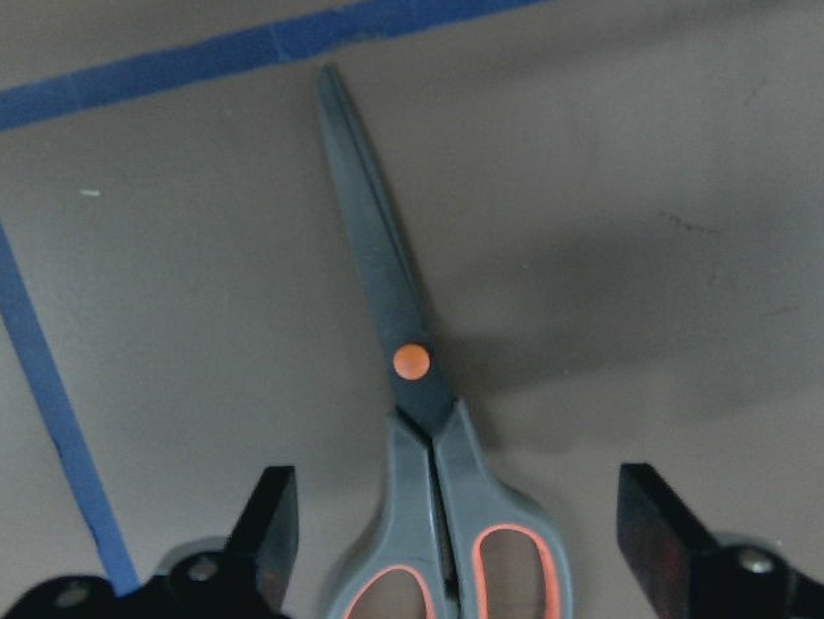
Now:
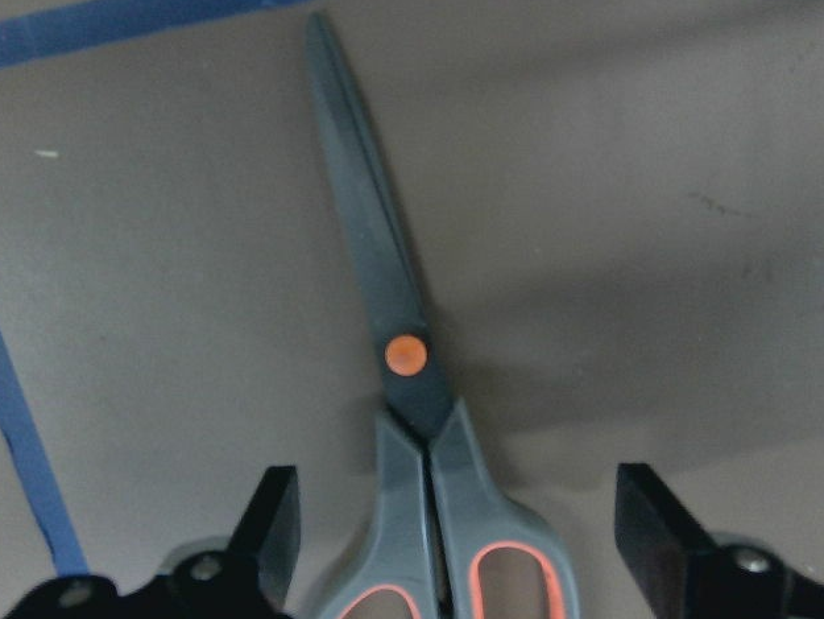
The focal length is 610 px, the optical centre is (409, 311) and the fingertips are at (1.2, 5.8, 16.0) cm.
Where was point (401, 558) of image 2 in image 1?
[411, 541]
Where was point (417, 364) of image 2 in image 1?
[421, 370]
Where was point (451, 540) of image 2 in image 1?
[455, 524]
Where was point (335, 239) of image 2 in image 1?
[345, 259]
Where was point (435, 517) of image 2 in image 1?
[440, 503]
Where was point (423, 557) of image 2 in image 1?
[431, 539]
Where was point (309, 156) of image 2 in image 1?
[321, 189]
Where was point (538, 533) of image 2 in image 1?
[533, 517]
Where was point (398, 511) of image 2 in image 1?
[408, 499]
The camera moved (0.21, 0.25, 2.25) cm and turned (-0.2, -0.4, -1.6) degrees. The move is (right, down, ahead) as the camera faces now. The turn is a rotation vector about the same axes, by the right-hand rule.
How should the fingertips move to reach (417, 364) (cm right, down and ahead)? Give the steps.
In image 1: (421, 370)
Lens distortion: small
Corrected for the turn = (421, 370) rotated by (0.2, 0.4, 1.6) degrees = (424, 368)
Shift in x = 424 - 417 = 7 px, too small to triangulate
Estimated depth ≈ 16.0 cm
Right of the camera = (x - centre x) × depth / focal length = (417 - 409) × 16.0 / 610 = 0.2 cm
Down from the camera = (y - centre y) × depth / focal length = (364 - 311) × 16.0 / 610 = 1.4 cm
From the fingertips = (right, down, depth) - fingertips = (0.2, 1.4, 16.0) - (1.2, 5.8, 16.0) = (-1.0, -4.4, 0.0) cm
If I closed now, would that point be between the fingertips? no
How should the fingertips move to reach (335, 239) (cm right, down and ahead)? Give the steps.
In image 1: (345, 259)
Lens distortion: small
Corrected for the turn = (345, 259) rotated by (0.2, 0.4, 1.6) degrees = (351, 255)
Shift in x = 351 - 335 = 16 px
Pixels from centre = 351 - 409 = -58 px
Depth = (focal length × move right - pixels from centre × move ahead) / shift = (610 × 0.21 - (-58) × 2.25) / 16 = (128.1 - (-130.5)) / 16 = 258.6 / 16 = 16.2 cm
Right of the camera = (x - centre x) × depth / focal length = (335 - 409) × 16.2 / 610 = -2.0 cm
Down from the camera = (y - centre y) × depth / focal length = (239 - 311) × 16.2 / 610 = -1.9 cm
From the fingertips = (right, down, depth) - fingertips = (-2.0, -1.9, 16.2) - (1.2, 5.8, 16.0) = (-3.2, -7.7, 0.2) cm
If I closed now, would that point be between the fingertips? no
